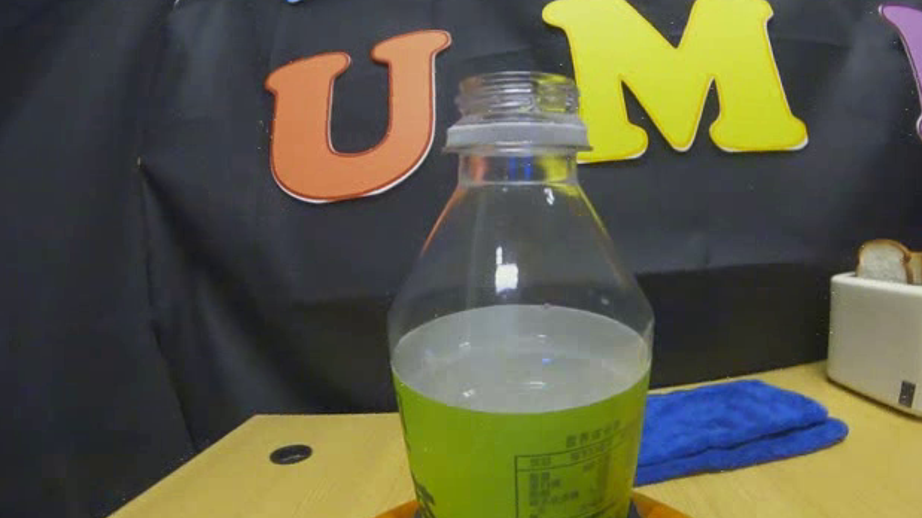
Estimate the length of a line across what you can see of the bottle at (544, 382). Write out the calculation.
Real size ≈ 5.5 cm
Edges: (394, 376), (647, 387)
Size in pixels = √((647 − 394)² + (387 − 376)²) = 253 px
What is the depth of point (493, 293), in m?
0.09
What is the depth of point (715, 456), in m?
0.36
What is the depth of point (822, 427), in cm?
36.0
